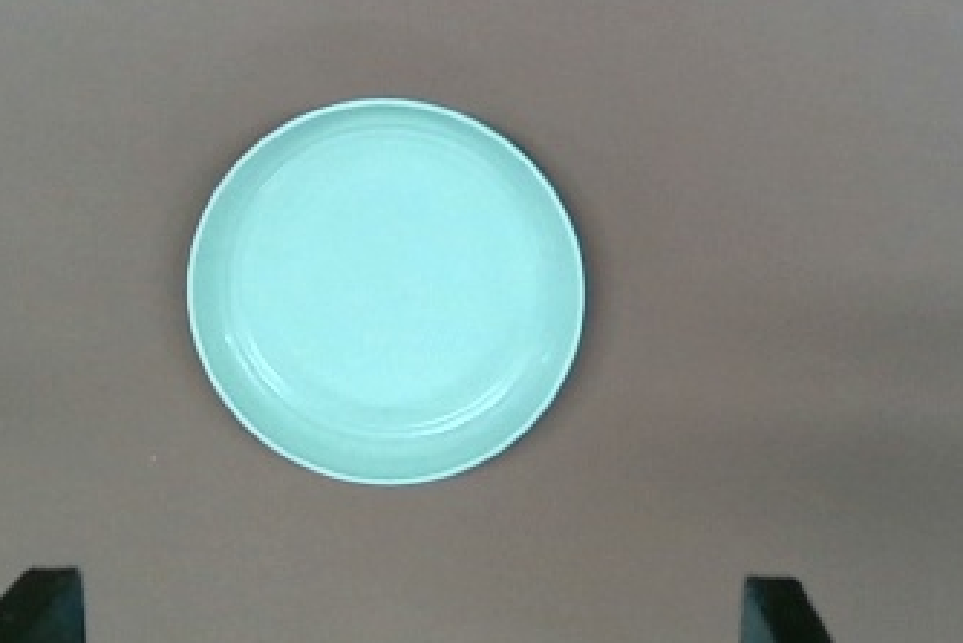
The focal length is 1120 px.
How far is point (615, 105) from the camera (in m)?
0.568
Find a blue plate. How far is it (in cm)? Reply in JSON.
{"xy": [384, 260], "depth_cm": 57.7}
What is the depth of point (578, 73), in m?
0.566
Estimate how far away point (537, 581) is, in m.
0.608
